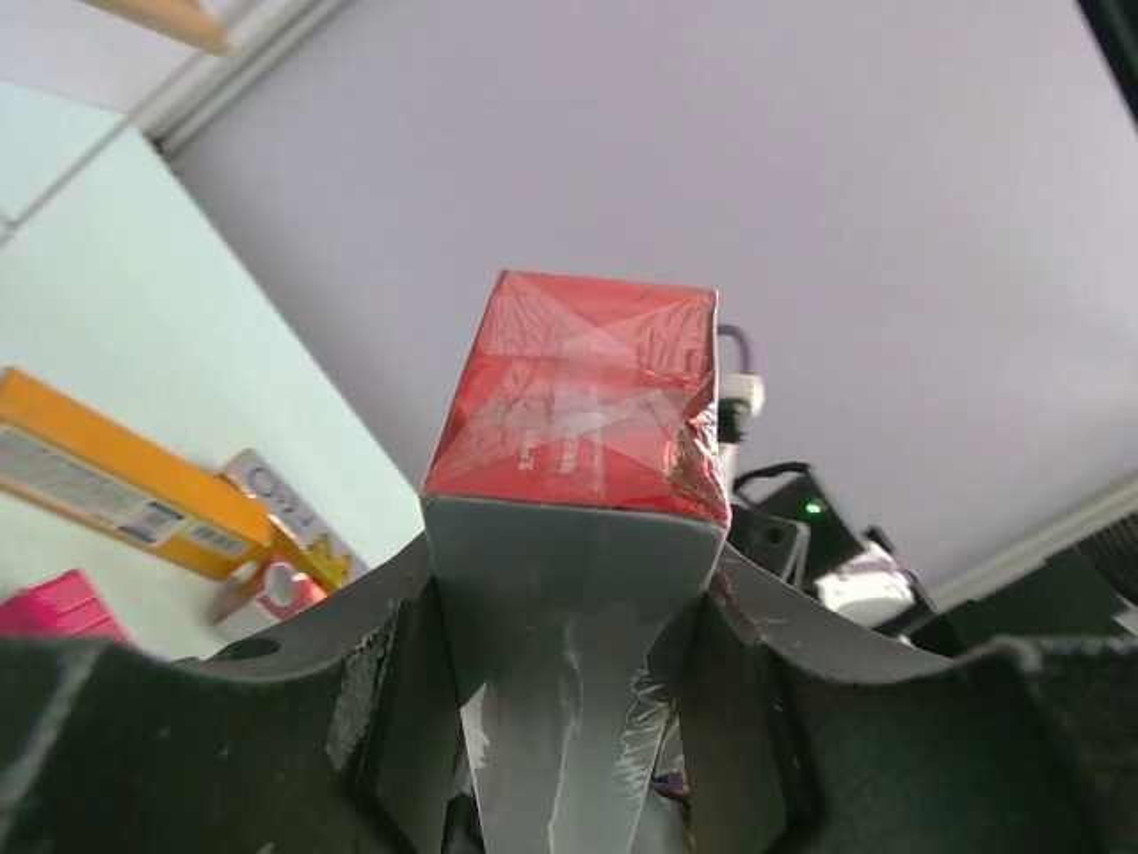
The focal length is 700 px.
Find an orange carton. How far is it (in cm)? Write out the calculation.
Position in the image: (68, 458)
Opposite edges: (98, 527), (146, 440)
Span in the image = √((146 − 98)² + (527 − 440)²) = 99 px
Real span ≈ 6.1 cm
Distance from the camera = focal length × real span ÷ span in the image = 700 × 6.1 ÷ 99 = 43.1 cm
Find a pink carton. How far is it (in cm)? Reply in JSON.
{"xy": [61, 605], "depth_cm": 35.4}
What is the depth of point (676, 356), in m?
0.114
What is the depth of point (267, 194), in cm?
85.6
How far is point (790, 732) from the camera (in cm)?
6.2
